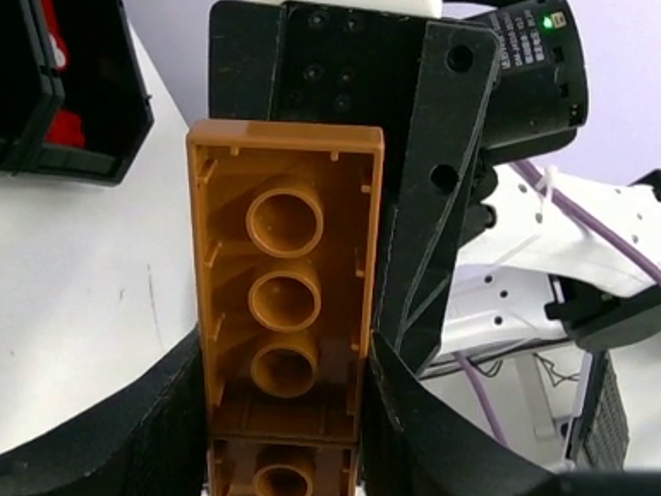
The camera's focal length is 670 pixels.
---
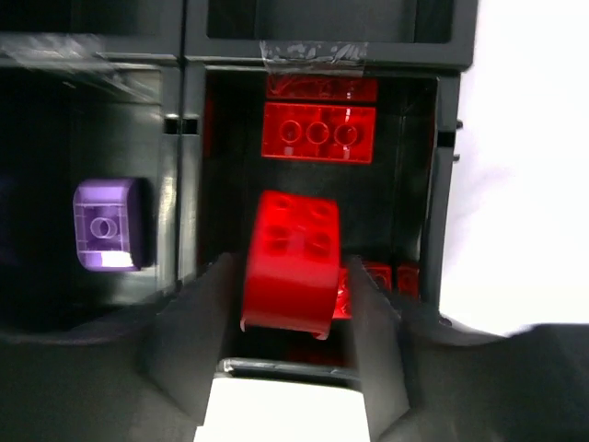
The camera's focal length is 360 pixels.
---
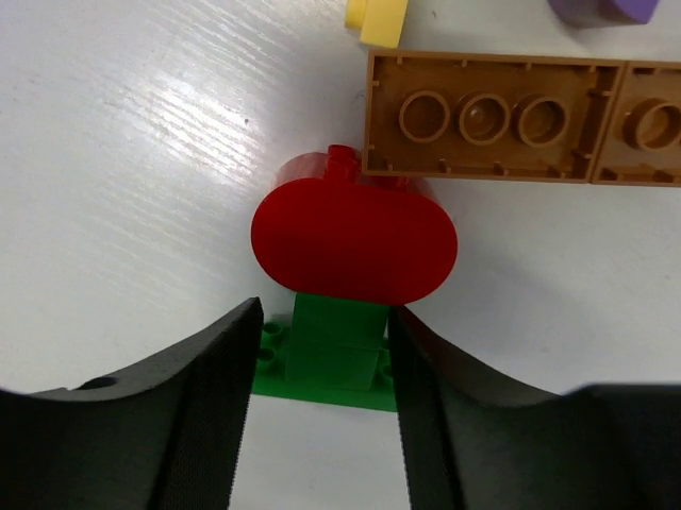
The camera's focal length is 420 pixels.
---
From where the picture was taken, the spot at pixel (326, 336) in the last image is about 14 centimetres away.
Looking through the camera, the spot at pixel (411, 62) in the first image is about 19 centimetres away.
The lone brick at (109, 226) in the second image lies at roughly 23 centimetres from the camera.
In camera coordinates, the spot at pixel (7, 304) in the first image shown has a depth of 46 centimetres.
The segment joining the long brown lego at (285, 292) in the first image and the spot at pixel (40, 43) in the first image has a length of 41 centimetres.
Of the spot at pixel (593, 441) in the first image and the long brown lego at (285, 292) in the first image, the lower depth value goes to the long brown lego at (285, 292) in the first image.
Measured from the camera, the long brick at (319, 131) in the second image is 20 centimetres away.
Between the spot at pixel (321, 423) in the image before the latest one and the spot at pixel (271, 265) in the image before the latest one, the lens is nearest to the spot at pixel (271, 265) in the image before the latest one.
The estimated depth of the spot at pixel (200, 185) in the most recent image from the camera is 15 centimetres.
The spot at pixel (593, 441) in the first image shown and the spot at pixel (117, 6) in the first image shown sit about 68 centimetres from each other.
